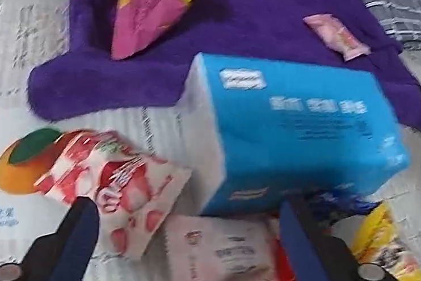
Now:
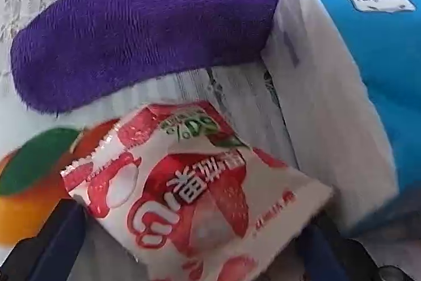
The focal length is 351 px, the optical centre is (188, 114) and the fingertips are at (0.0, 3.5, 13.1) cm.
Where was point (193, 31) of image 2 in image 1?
[136, 85]
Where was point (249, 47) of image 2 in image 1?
[170, 98]
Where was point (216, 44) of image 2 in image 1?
[150, 94]
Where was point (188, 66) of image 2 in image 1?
[132, 104]
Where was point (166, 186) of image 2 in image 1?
[110, 179]
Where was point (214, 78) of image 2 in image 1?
[146, 113]
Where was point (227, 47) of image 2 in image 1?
[156, 96]
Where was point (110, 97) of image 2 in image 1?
[83, 116]
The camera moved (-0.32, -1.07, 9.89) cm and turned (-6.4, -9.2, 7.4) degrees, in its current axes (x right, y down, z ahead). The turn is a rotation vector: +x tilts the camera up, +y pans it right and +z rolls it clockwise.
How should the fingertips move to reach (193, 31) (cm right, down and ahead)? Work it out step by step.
In image 1: (136, 85)
Lens distortion: too large to triangulate
Depth ≈ 13.6 cm
Right of the camera = (x − centre x) × depth ÷ focal length = (193 − 188) × 13.6 ÷ 351 = 0.2 cm
Down from the camera = (y − centre y) × depth ÷ focal length = (31 − 114) × 13.6 ÷ 351 = -3.2 cm
From the fingertips = (right, down, depth) − fingertips = (0.2, -3.2, 13.6) − (0.0, 3.5, 13.1) = (0.2, -6.7, 0.5) cm
Between the fingers? no
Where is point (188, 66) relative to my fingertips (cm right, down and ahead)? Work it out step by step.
In image 1: (132, 104)
Lens distortion: small
With the camera's turn undone = (132, 104) rotated by (6.4, 9.2, -7.4) degrees = (185, 69)
Disparity in x = 185 − 188 = -3 px, too small to triangulate
Depth ≈ 15.2 cm
Right of the camera = (x − centre x) × depth ÷ focal length = (188 − 188) × 15.2 ÷ 351 = 0.0 cm
Down from the camera = (y − centre y) × depth ÷ focal length = (66 − 114) × 15.2 ÷ 351 = -2.1 cm
From the fingertips = (right, down, depth) − fingertips = (0.0, -2.1, 15.2) − (0.0, 3.5, 13.1) = (0.0, -5.6, 2.1) cm
Between the fingers? no
